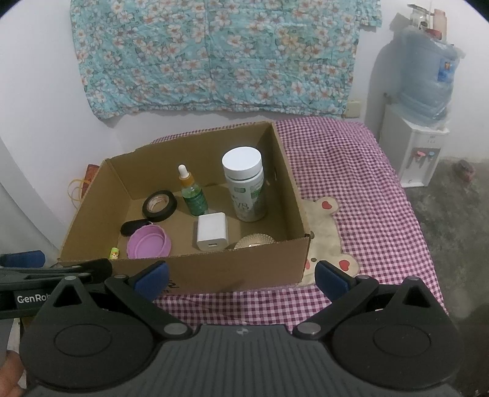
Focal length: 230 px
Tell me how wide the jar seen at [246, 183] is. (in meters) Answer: 0.047m.
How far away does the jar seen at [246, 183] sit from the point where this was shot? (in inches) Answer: 11.2in.
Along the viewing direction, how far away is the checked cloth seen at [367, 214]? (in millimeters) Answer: 330mm.
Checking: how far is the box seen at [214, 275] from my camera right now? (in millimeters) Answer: 238mm.
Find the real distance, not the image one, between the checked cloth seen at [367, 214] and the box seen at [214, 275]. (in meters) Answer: 0.254m.
